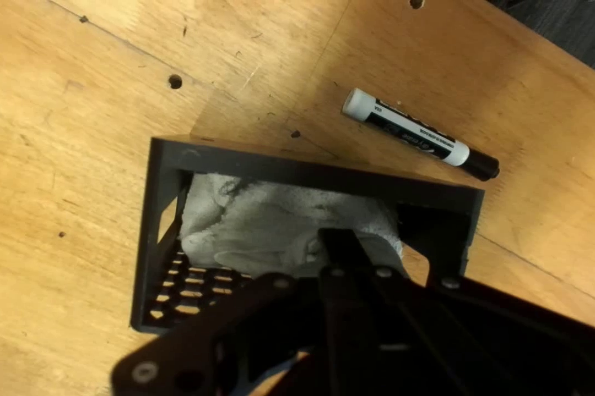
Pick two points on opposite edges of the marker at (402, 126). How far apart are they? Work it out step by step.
Actual size: about 12.1 cm
Endpoints: (346, 99), (497, 174)
Size in the image = sqrt((497 - 346)^2 + (174 - 99)^2) = 169 px
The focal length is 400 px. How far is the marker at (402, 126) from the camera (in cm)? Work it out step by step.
Depth = focal length * actual size / size in the image = 400 * 12.1 / 169 = 28.6 cm
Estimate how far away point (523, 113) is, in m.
0.29
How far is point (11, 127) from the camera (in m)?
0.27
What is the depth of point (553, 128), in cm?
29.8
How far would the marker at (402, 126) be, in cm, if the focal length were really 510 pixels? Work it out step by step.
Depth = focal length * actual size / size in the image = 510 * 12.1 / 169 = 36.5 cm
